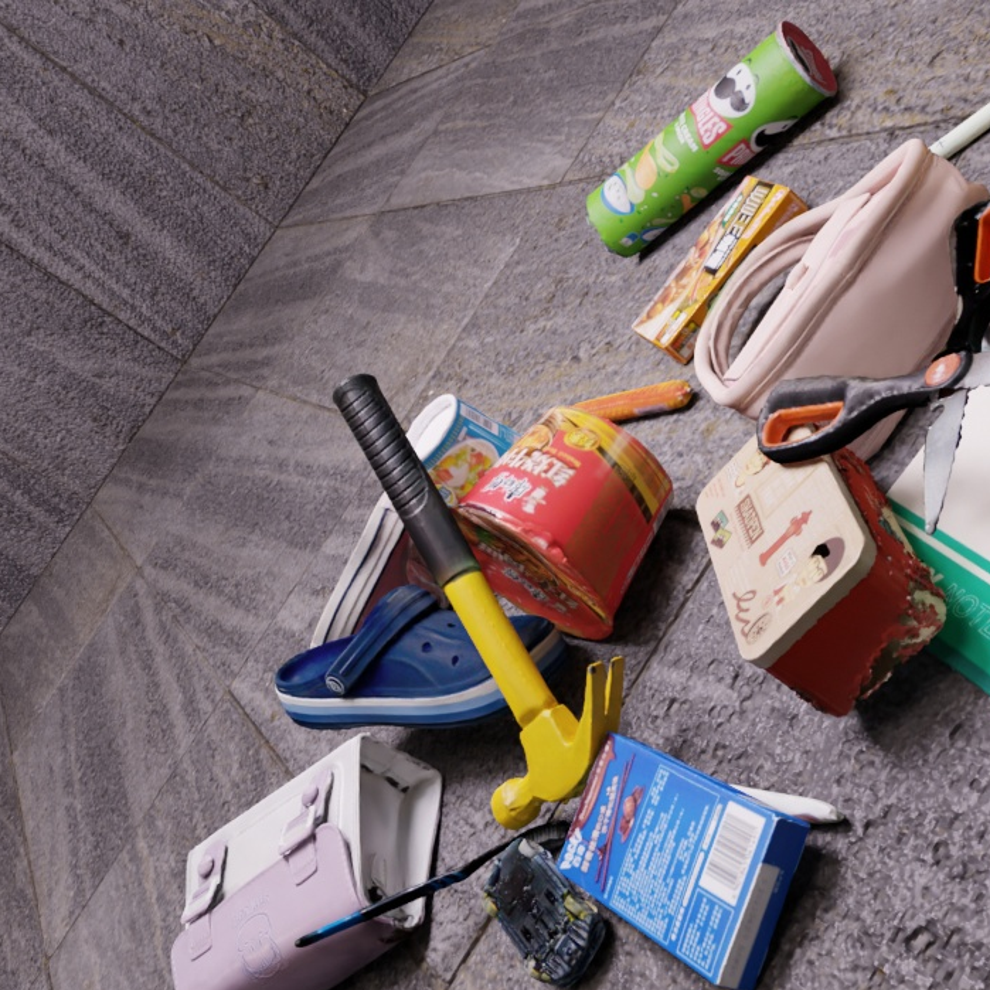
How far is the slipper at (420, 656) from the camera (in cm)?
91.4
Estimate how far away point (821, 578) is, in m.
0.641
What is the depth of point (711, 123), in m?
1.074
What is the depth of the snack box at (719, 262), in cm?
101.7
